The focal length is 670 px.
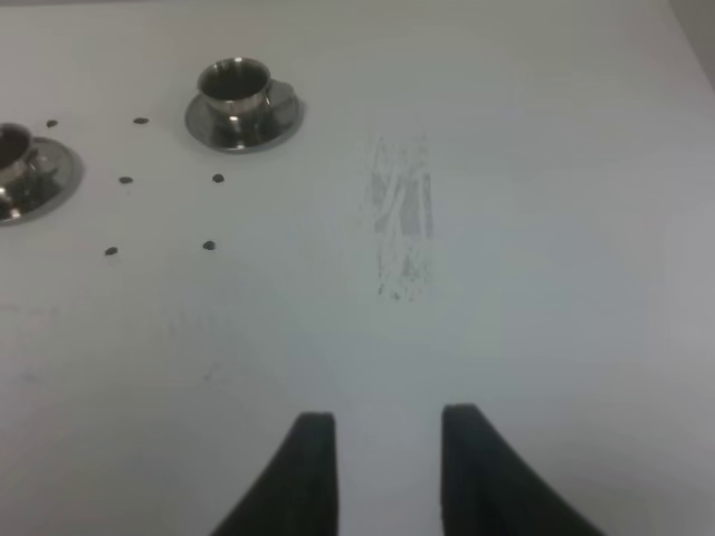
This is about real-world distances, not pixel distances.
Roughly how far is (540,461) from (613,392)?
6.4 cm

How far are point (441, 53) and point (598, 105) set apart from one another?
149 millimetres

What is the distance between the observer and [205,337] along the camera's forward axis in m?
0.425

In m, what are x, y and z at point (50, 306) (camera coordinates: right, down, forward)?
(-0.201, 0.022, 0.448)

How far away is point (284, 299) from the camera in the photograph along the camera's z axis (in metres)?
0.441

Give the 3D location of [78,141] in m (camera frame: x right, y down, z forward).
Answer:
(-0.227, -0.108, 0.559)

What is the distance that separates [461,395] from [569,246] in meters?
0.142

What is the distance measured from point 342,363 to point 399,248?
0.330ft

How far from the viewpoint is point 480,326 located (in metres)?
0.420

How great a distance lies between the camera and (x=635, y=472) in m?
0.116

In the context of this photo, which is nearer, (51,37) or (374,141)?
(374,141)

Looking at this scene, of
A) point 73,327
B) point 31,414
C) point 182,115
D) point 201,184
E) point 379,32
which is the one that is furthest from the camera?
point 379,32

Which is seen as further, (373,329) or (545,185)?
(545,185)

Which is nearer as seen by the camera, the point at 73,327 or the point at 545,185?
the point at 73,327

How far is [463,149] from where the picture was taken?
532 millimetres

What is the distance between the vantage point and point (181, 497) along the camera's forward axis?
359mm

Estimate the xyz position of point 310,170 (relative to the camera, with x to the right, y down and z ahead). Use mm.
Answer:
(-35, -80, 523)

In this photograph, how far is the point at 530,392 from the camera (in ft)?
1.275

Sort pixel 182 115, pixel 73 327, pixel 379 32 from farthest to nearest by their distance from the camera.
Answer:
pixel 379 32, pixel 182 115, pixel 73 327

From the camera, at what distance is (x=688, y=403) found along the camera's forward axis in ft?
1.252

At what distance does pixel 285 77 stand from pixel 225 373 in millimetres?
309

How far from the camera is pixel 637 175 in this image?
50.3cm

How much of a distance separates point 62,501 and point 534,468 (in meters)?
0.311
